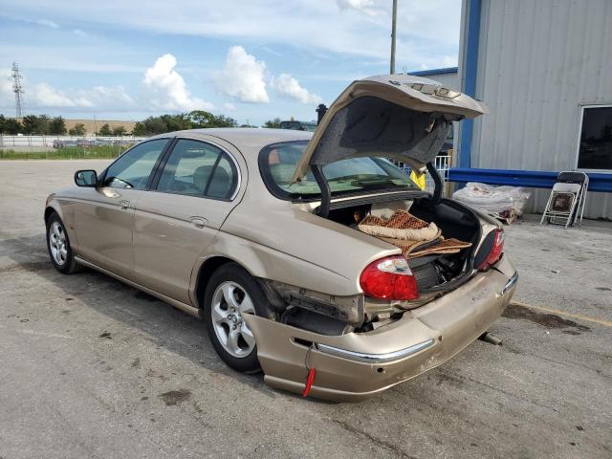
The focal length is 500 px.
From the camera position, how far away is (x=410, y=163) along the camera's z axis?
3.99 m

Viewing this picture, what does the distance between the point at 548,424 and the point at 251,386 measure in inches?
68.2

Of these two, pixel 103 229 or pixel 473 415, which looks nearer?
pixel 473 415

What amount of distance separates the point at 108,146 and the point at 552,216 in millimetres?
44346

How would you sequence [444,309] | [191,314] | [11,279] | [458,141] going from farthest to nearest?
[458,141]
[11,279]
[191,314]
[444,309]

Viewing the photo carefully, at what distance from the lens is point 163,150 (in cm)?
422

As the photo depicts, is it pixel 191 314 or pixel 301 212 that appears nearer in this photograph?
pixel 301 212

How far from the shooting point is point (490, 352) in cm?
366

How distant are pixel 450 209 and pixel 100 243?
123 inches

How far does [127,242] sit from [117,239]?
22 centimetres

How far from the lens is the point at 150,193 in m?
4.07

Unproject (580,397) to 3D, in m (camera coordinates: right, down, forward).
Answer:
(1.67, 1.02, 3.06)

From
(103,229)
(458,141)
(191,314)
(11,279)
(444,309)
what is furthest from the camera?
(458,141)

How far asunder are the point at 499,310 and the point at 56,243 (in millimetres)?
4657

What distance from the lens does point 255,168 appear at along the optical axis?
11.2 ft

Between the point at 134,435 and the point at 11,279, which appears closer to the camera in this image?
the point at 134,435

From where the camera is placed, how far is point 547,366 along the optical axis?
3.46 metres

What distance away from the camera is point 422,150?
3830mm

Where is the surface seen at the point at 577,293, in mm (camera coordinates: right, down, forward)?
(2708, 635, 5031)

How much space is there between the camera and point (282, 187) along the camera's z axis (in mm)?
3318

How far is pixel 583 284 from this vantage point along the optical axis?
5328 millimetres

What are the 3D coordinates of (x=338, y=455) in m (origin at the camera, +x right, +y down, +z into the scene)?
(0.17, 1.13, 2.52)

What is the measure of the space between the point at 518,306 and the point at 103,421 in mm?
3601
